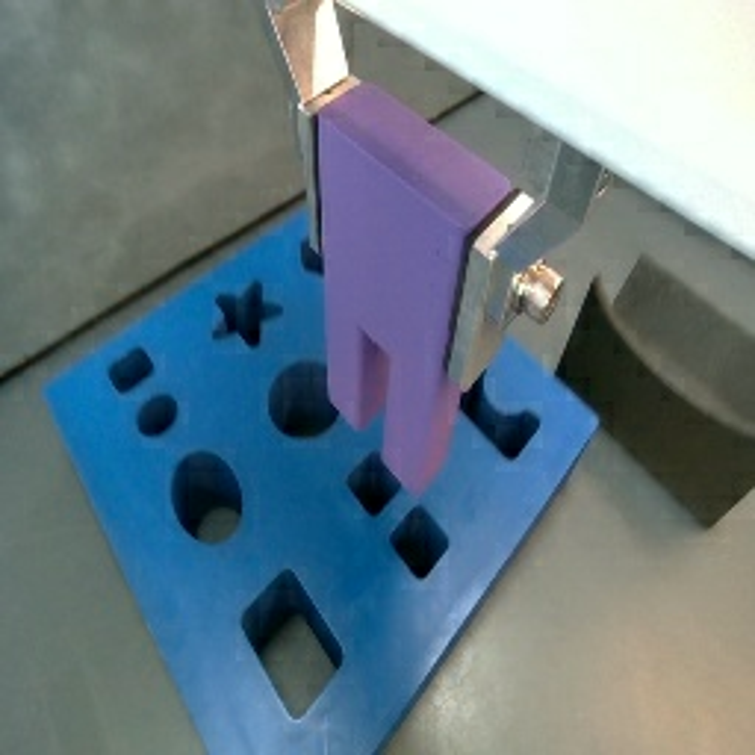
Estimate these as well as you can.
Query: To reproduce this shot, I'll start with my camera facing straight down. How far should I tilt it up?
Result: 39 deg
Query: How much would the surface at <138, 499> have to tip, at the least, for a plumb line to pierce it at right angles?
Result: 1 deg
